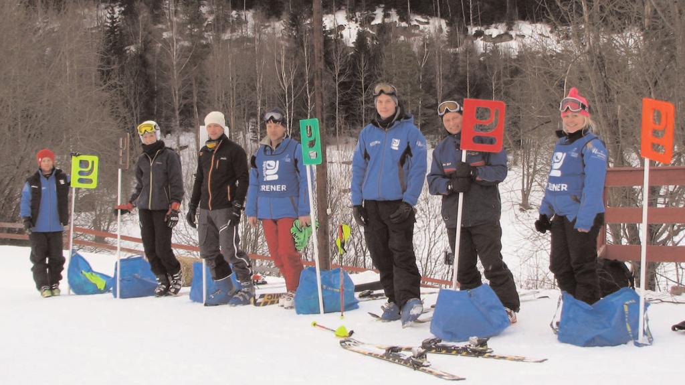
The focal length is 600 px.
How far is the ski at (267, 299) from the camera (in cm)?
601.2
